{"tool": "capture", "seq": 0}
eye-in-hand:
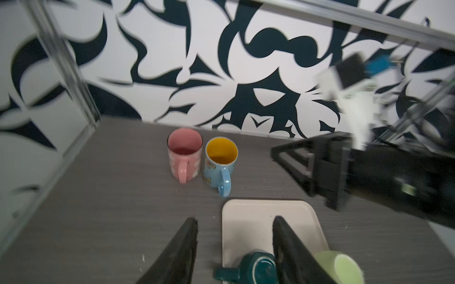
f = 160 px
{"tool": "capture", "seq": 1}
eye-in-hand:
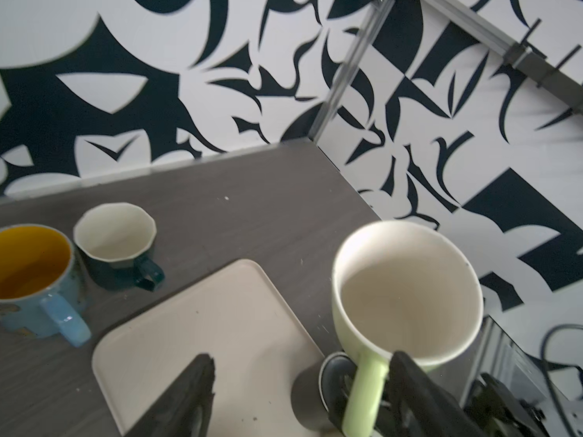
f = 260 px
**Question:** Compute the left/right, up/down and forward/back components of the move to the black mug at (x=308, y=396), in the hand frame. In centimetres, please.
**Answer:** right: 1.5 centimeters, down: 27.8 centimeters, forward: 15.8 centimeters

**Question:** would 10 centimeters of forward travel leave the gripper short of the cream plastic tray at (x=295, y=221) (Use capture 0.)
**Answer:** yes

